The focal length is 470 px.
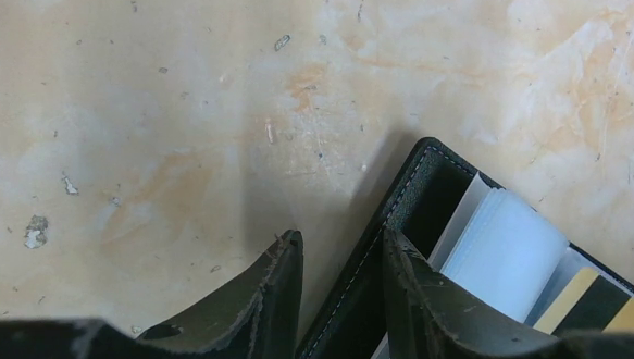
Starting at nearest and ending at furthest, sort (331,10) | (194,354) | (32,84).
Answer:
1. (194,354)
2. (32,84)
3. (331,10)

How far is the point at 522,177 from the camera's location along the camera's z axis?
7.16 inches

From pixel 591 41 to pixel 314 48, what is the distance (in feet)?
0.383

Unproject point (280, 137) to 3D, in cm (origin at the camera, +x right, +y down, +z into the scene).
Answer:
(-1.1, -1.3, 14.6)

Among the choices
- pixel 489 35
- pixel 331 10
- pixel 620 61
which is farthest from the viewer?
pixel 620 61

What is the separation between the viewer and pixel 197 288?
0.147m

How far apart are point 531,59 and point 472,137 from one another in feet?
0.125

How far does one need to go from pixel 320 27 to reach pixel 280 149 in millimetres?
39

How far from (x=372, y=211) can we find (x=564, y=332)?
8.4cm

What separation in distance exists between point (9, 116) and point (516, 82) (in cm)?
16.2

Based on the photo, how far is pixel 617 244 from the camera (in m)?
0.208

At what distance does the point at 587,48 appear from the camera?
18.1 centimetres

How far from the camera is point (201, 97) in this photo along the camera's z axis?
13.6 centimetres

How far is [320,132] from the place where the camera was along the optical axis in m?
0.150

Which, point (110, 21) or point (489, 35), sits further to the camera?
point (489, 35)

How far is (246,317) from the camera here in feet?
0.263

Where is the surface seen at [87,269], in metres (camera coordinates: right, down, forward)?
(-0.065, 0.025, 0.135)

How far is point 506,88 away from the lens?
171 millimetres

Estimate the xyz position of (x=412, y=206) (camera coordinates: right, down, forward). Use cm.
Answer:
(3.2, 0.9, 15.7)

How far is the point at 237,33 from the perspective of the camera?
136 mm

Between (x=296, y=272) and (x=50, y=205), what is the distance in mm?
68

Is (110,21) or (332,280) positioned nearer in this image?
(110,21)

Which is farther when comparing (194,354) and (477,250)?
(477,250)
